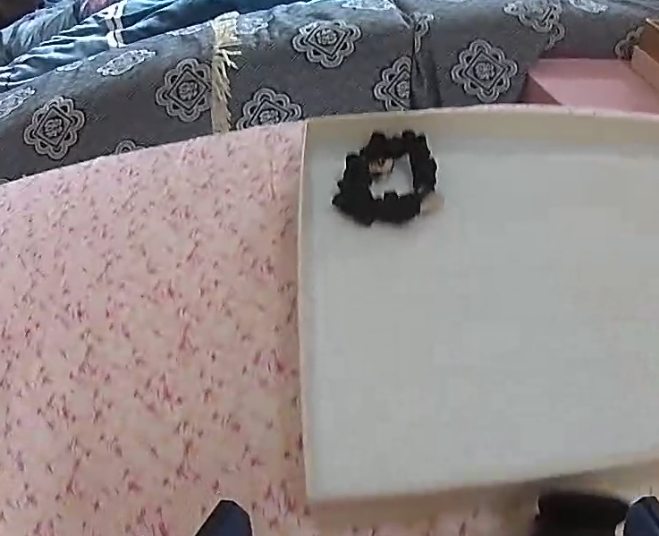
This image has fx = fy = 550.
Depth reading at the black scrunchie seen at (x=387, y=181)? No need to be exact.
326 millimeters

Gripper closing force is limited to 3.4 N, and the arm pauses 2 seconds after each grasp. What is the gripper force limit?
The gripper closing force is limited to 3.4 N.

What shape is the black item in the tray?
It is a bumpy ring with an open middle.

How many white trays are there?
One

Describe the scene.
A shallow white tray with a pale rim sits on a pink surface with a small floral pattern, and a black bunched ring lies near its upper left corner. Behind it is grey fabric with white medallion patterns. Dark gripper tips and a blurry black object show at the bottom edge.

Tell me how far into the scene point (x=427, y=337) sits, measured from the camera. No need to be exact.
247 millimeters

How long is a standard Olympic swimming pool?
A standard Olympic swimming pool is 50 metres long.

